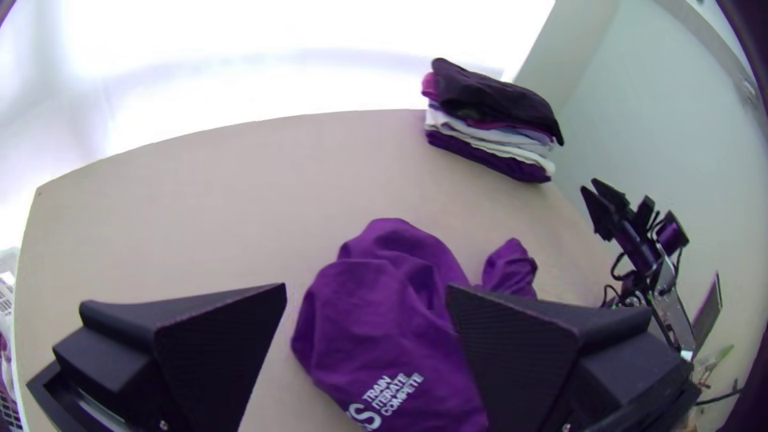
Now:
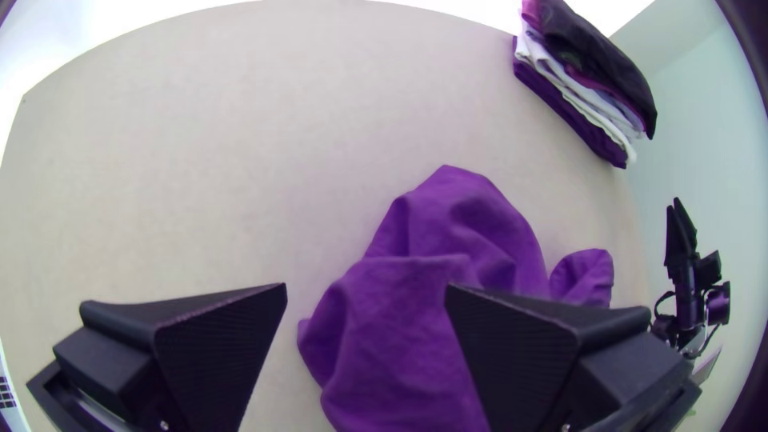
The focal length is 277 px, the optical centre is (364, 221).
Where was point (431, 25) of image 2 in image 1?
[356, 122]
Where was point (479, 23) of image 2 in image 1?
[395, 109]
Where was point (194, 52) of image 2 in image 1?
[190, 165]
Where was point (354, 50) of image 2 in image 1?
[301, 154]
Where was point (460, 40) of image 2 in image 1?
[380, 128]
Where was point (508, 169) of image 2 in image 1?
[430, 212]
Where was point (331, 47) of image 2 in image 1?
[286, 155]
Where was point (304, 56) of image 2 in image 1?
[268, 164]
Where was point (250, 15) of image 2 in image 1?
[225, 136]
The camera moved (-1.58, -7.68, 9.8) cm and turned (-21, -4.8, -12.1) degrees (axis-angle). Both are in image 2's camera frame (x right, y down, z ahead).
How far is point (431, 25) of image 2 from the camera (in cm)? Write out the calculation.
In image 1: (356, 122)
Lens distortion: too large to triangulate
Depth by eye: about 33.7 cm
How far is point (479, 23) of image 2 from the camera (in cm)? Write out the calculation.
In image 1: (395, 109)
Lens distortion: too large to triangulate
Depth by eye: about 38.9 cm
